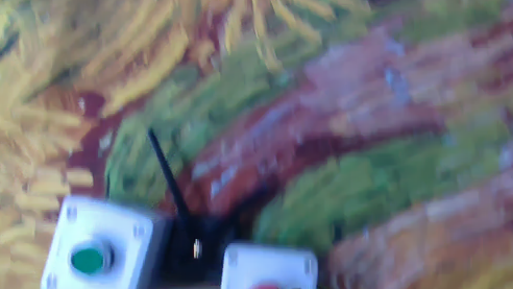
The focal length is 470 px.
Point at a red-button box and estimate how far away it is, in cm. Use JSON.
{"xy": [268, 271], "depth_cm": 35.5}
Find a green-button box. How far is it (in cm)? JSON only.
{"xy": [97, 258], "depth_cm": 34.1}
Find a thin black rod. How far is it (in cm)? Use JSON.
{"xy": [164, 167], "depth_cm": 42.3}
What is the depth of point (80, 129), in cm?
42.9
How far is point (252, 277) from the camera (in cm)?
35.5
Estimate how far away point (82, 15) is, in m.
0.430
